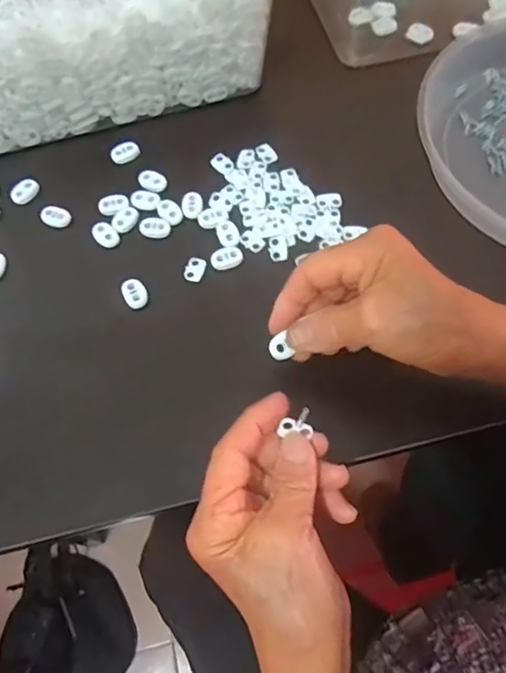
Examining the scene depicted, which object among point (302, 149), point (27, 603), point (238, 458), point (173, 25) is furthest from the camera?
point (27, 603)

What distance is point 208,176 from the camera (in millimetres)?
422

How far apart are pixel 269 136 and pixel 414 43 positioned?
0.513ft

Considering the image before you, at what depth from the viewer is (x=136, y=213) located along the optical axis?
405 millimetres

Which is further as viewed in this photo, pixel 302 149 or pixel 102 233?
pixel 302 149

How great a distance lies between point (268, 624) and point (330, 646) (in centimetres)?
2.9

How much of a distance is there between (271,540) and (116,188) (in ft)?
0.960

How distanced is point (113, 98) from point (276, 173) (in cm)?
14.2

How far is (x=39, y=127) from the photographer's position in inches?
16.90

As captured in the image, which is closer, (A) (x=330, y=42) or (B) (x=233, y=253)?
(B) (x=233, y=253)

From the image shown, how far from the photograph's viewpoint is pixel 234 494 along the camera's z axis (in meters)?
0.262

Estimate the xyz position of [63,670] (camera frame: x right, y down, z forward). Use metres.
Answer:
(-0.324, 0.571, 0.920)

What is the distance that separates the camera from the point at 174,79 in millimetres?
426

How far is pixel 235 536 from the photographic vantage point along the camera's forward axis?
0.252 metres

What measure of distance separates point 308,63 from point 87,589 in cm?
91.5

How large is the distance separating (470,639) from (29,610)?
34.29 inches

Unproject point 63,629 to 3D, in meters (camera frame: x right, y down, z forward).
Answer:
(-0.331, 0.514, 0.943)

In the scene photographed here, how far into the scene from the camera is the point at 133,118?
446 millimetres

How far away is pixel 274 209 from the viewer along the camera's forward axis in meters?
0.404

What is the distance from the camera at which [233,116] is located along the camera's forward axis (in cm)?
46.2

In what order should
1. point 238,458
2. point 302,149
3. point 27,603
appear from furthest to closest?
point 27,603 → point 302,149 → point 238,458

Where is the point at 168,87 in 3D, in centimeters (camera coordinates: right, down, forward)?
(-6.8, -20.0, 43.2)

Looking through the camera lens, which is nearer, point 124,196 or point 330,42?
point 124,196
